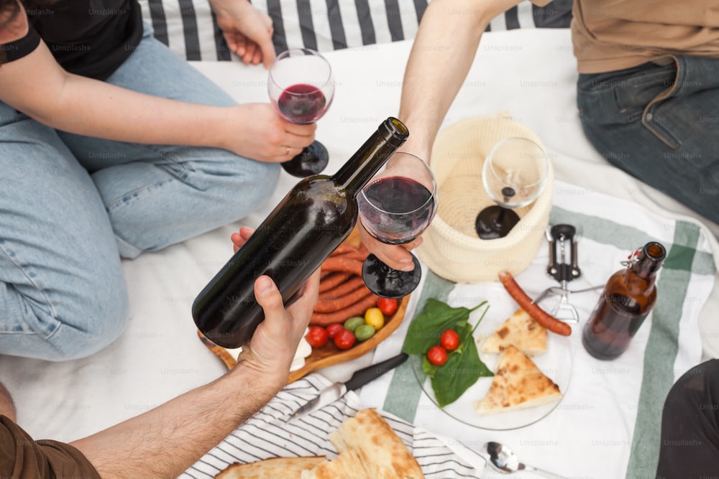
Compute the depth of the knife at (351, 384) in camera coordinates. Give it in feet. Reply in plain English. Looking through the camera, the knife at (351, 384) is about 4.2 ft away.
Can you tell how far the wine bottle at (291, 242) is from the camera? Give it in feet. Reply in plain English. The estimated depth of the wine bottle at (291, 242) from the camera is 3.2 ft.
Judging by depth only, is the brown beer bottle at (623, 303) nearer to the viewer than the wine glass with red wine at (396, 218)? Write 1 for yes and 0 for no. 0
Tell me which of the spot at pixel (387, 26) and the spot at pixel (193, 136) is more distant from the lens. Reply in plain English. Between the spot at pixel (387, 26) and the spot at pixel (193, 136), the greater distance from the camera belongs to the spot at pixel (387, 26).
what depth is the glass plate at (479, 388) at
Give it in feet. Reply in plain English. The glass plate at (479, 388) lies at roughly 4.2 ft from the camera.
